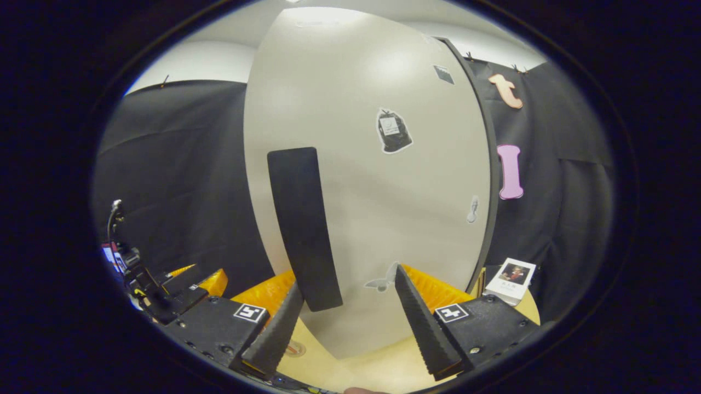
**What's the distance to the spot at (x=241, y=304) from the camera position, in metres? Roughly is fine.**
About 0.07 meters

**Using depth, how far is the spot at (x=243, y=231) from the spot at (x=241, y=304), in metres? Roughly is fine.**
About 0.53 meters

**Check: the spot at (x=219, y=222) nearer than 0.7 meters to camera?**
Yes

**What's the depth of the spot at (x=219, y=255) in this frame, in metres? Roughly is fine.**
About 0.50 meters

